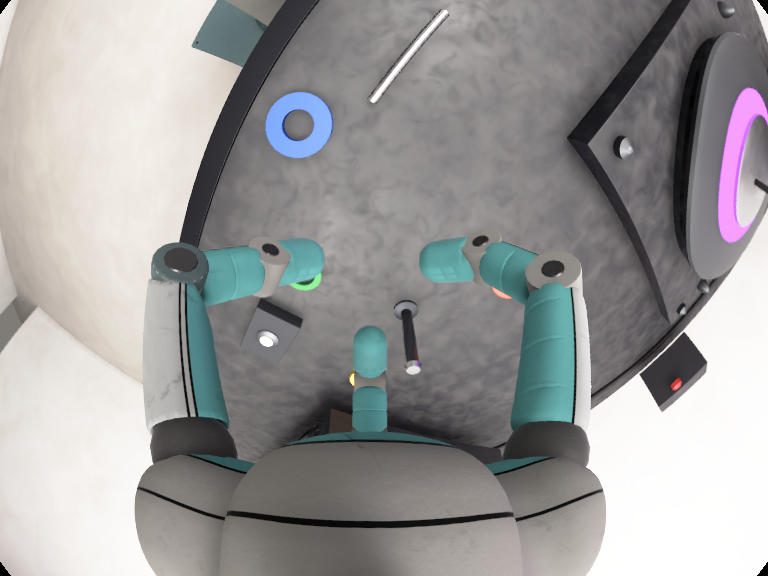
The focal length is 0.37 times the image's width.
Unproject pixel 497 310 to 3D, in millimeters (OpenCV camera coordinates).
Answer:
(220, 44, 520)

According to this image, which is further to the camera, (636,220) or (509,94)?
(636,220)

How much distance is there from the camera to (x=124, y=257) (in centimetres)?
125.4

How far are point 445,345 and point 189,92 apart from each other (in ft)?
4.529

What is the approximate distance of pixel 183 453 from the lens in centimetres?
4.3

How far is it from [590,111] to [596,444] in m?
2.403

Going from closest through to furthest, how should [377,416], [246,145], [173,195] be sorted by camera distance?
[377,416] → [246,145] → [173,195]

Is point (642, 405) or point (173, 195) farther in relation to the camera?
point (642, 405)

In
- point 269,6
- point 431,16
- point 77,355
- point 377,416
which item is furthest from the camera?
point 77,355

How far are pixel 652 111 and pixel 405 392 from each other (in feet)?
2.540

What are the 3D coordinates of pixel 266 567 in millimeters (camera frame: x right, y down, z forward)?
(-12, 28, 17)

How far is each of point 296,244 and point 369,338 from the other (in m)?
0.073

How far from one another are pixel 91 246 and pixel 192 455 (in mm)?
2275

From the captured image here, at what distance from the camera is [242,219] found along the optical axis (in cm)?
39.7

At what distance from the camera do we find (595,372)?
69.4 cm

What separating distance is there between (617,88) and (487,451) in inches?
39.54

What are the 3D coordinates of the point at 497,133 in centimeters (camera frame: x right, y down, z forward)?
(15.7, -21.4, 33.2)

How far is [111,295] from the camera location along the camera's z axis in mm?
1421

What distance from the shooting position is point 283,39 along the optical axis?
9.66 inches

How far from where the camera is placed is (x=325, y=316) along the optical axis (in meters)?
0.516

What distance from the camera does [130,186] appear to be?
3.323ft

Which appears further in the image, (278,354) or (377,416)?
(278,354)

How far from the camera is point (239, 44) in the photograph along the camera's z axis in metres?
0.542
